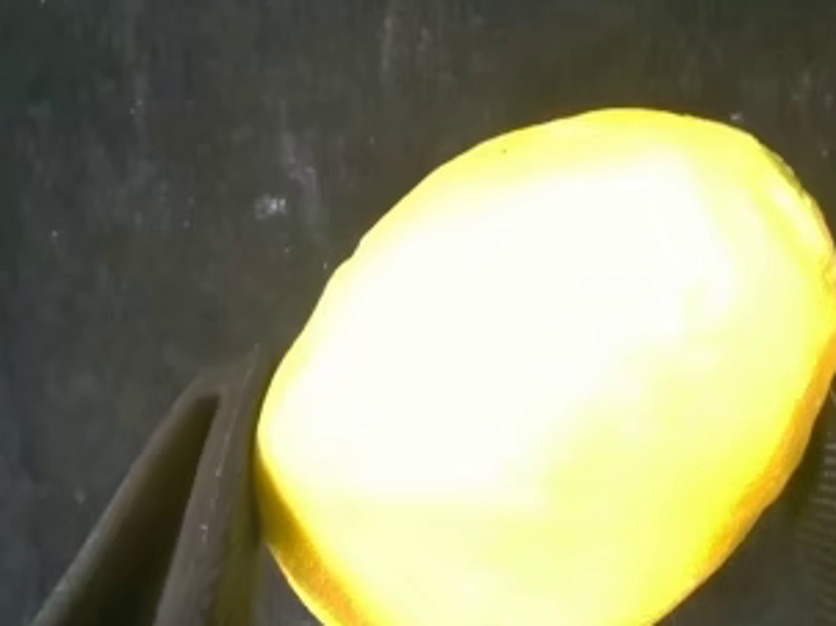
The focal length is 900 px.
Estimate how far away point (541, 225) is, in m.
0.096
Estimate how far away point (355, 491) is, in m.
0.100
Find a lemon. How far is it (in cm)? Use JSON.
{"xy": [552, 389], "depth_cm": 9.3}
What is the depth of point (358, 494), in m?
0.100
